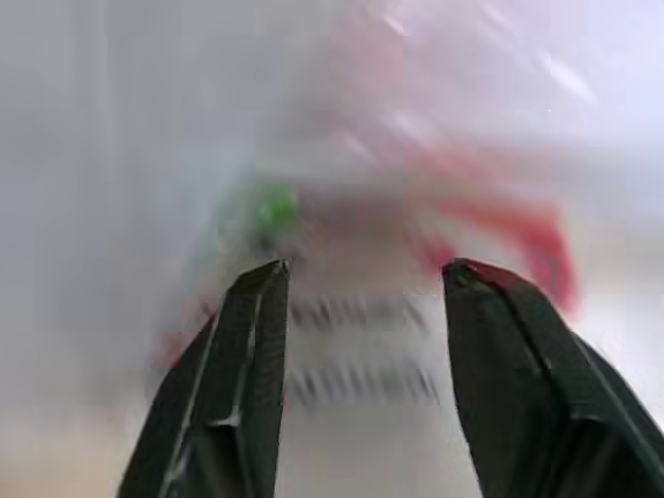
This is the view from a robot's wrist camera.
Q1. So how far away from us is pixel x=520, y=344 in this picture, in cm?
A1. 6.7

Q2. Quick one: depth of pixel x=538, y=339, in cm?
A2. 6.6

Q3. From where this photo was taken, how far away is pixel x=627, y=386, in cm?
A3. 6.3

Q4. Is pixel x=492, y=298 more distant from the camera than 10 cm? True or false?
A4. false

